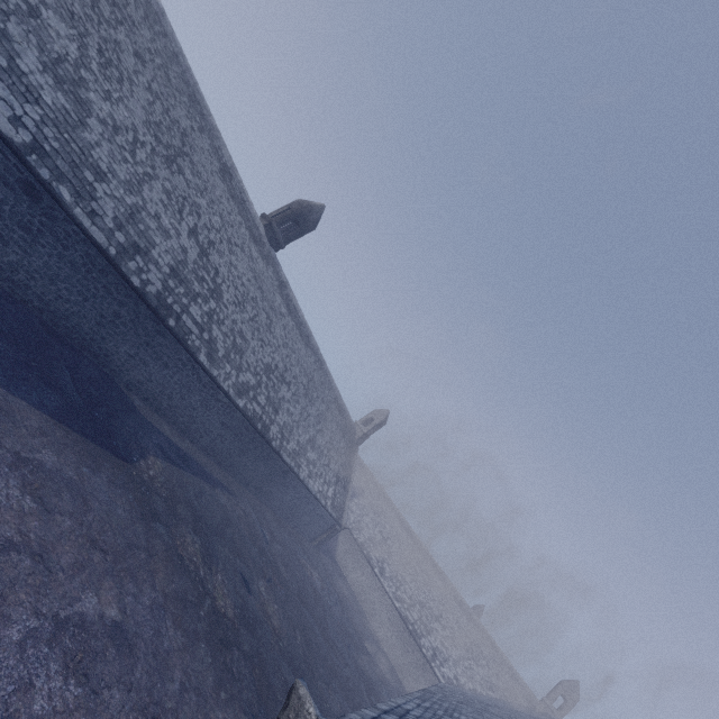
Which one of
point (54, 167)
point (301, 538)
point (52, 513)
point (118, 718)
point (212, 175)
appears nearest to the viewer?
point (118, 718)

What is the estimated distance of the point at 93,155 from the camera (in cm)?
1102

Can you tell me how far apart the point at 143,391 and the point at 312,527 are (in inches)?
802

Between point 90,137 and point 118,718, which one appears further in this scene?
point 90,137

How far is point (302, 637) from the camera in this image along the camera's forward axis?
1596 cm

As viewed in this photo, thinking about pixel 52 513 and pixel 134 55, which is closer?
pixel 52 513

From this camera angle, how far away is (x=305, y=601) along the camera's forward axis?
1947 cm

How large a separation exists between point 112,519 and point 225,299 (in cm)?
1073

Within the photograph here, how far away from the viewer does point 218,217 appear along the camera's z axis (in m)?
16.8

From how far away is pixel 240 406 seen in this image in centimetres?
1811

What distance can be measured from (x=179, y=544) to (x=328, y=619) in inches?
592

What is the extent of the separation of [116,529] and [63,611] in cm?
269

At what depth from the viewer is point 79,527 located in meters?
7.72

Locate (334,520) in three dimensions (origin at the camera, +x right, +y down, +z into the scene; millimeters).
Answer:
(-2221, 14168, 31594)

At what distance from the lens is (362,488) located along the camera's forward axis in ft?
156

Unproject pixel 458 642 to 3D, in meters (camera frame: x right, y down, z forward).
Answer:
(9.65, 27.43, 34.91)

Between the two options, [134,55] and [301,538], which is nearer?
[134,55]

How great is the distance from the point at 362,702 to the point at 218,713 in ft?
45.8

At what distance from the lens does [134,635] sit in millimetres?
7340

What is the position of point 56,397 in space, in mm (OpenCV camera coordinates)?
(-8251, 1026, 9797)

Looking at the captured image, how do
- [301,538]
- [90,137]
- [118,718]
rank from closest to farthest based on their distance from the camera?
[118,718], [90,137], [301,538]

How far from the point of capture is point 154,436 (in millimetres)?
14227

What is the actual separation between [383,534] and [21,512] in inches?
1617
